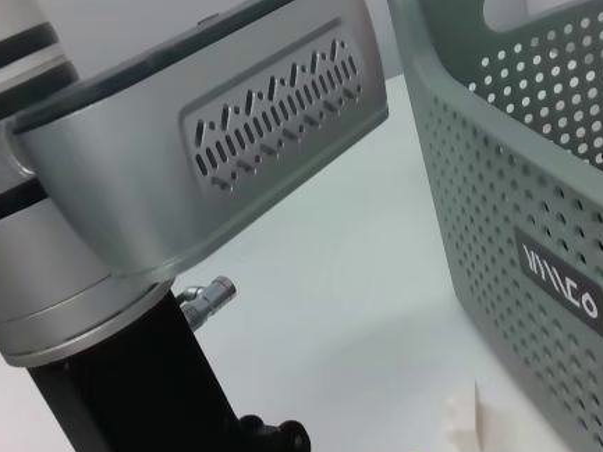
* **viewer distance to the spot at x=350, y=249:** 21 inches
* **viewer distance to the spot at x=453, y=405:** 15 inches
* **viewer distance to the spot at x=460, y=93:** 12 inches
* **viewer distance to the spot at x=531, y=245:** 12 inches
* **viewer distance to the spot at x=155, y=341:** 10 inches
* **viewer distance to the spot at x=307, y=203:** 24 inches
